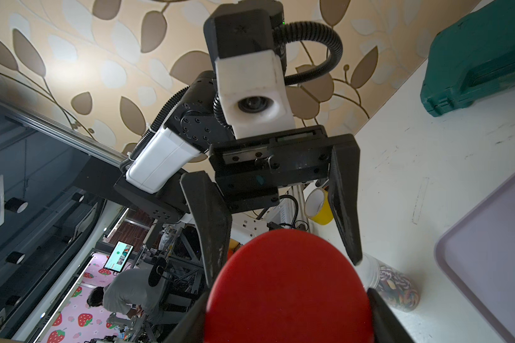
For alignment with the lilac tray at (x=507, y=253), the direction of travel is right.
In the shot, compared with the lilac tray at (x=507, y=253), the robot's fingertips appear lower.
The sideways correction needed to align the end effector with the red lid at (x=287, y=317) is 0.002 m to the right.
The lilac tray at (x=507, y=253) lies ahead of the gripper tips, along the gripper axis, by 0.144 m.
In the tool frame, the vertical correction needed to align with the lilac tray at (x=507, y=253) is 0.107 m down.
